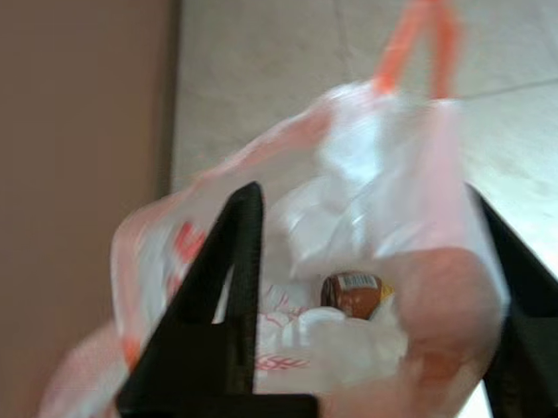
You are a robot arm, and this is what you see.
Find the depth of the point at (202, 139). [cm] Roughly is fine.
73 cm

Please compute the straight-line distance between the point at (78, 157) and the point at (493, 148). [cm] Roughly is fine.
53 cm

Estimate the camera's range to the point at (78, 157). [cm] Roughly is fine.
53 cm

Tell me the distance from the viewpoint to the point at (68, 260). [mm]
486 mm

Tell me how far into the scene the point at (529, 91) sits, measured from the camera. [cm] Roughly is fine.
59 cm

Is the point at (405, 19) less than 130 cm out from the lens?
yes

